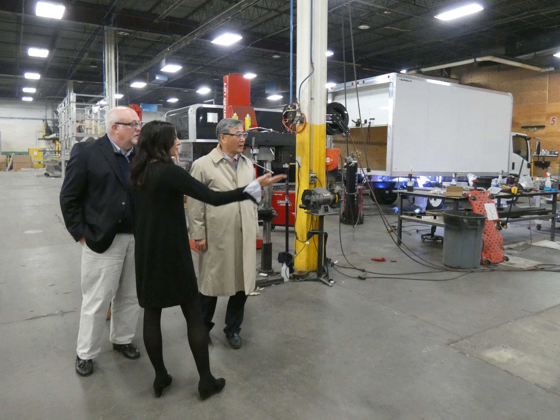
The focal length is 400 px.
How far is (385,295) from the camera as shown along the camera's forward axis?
13.6 feet

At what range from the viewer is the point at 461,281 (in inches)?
184

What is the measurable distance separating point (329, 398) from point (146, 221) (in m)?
1.44

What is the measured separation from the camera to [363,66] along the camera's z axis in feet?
58.6

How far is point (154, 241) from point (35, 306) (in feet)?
7.92

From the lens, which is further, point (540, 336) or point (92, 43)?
point (92, 43)

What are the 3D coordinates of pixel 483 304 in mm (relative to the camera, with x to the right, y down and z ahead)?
(1968, 917, 3903)

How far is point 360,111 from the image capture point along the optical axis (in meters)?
9.04

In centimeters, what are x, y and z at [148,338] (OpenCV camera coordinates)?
(-71, 70, 219)

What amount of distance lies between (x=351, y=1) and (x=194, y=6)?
4.78 m

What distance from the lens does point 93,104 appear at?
14.8 metres

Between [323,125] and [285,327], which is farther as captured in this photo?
[323,125]

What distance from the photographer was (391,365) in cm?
272

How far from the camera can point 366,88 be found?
27.9ft

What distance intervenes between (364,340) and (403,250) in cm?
335

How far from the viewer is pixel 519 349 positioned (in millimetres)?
2983

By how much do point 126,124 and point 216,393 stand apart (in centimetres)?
171

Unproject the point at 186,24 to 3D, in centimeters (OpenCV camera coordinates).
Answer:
(-304, -606, 1316)

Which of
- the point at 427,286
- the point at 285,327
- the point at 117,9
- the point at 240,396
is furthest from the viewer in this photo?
the point at 117,9

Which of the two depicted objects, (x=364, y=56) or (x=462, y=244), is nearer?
(x=462, y=244)

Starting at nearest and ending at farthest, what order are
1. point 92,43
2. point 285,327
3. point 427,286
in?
point 285,327
point 427,286
point 92,43

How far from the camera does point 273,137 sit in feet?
19.1

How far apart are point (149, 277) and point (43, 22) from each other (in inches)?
583
